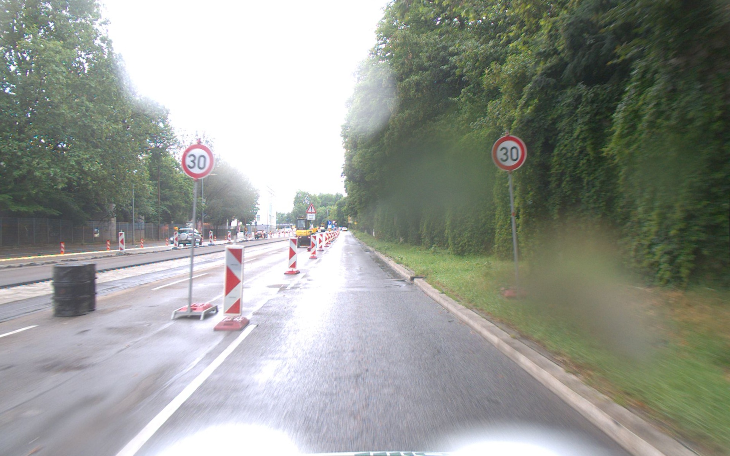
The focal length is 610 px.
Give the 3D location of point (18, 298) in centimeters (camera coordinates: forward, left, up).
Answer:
(1478, 849, -170)

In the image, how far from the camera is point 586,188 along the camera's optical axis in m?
14.3

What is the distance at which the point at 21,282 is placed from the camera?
706 inches

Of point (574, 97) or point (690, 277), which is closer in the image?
point (690, 277)

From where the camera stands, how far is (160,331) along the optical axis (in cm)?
975

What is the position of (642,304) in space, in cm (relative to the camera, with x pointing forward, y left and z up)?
(919, -406, -114)

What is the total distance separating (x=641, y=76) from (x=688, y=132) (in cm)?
174

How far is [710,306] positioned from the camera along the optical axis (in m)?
8.33

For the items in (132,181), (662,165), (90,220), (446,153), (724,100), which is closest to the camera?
(724,100)

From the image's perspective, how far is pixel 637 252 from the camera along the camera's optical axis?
11330 millimetres

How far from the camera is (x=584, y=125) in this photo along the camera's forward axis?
45.9 ft

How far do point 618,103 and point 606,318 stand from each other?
6558 millimetres

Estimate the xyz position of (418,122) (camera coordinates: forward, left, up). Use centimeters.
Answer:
(3806, -295, 600)

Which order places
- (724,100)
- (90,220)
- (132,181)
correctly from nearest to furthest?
(724,100) < (132,181) < (90,220)

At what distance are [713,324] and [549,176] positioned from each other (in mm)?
8197

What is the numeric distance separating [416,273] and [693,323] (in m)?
13.5

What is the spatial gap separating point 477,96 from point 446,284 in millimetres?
16950

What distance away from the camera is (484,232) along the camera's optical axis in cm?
2586

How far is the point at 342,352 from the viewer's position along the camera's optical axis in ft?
25.6

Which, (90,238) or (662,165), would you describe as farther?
(90,238)

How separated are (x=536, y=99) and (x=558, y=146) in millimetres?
1305

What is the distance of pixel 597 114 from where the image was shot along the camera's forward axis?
551 inches

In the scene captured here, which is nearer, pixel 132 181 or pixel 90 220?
pixel 132 181
